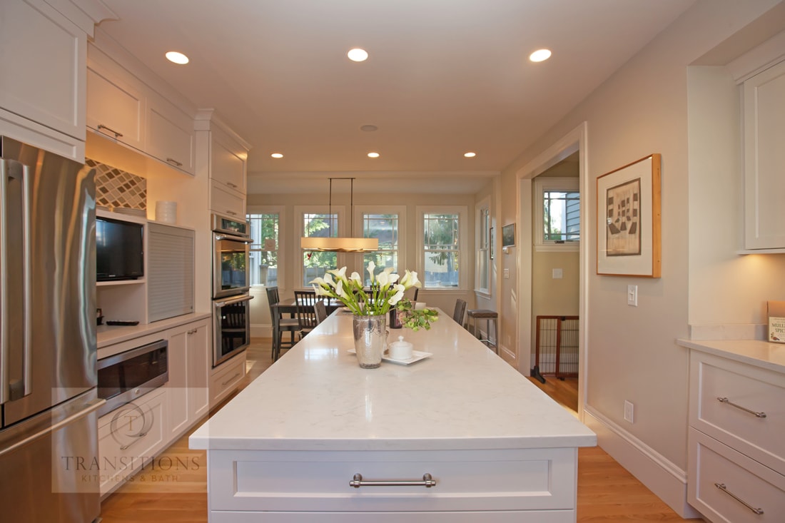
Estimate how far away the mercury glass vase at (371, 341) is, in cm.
143.3
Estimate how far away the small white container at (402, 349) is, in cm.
152.3
